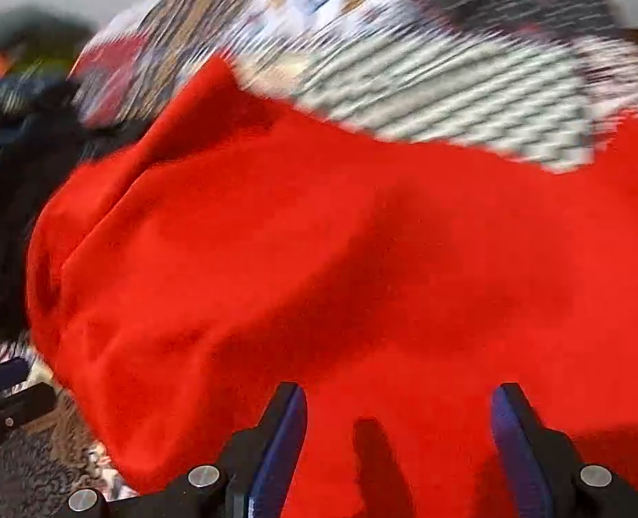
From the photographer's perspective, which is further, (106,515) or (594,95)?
(594,95)

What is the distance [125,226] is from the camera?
22.6 centimetres

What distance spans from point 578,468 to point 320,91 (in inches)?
14.64

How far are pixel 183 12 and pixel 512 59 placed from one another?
1.439ft

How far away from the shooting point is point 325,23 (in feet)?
1.373

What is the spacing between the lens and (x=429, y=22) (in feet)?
1.246

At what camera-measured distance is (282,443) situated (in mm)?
89

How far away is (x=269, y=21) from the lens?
42.7 cm

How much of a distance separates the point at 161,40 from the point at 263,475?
0.572m

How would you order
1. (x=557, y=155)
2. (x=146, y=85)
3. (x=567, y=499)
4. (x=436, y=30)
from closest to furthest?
(x=567, y=499) < (x=557, y=155) < (x=436, y=30) < (x=146, y=85)

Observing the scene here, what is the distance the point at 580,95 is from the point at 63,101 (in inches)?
18.68

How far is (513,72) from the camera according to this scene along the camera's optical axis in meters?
0.333

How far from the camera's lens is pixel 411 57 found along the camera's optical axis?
369 millimetres

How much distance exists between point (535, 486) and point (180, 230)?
20.2cm

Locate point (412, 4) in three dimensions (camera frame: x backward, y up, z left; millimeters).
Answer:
(-390, 275, -87)

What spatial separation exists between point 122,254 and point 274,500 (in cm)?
18.2

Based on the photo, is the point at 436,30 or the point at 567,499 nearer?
the point at 567,499

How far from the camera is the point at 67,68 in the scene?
1323mm

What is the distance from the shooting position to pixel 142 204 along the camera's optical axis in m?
0.229

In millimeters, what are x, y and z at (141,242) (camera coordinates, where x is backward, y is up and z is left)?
(-222, 10, 99)

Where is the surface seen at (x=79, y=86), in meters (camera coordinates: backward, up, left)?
(-0.365, 0.178, 0.254)

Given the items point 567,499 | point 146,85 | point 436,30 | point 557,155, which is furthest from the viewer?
point 146,85

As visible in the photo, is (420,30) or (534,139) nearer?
(534,139)
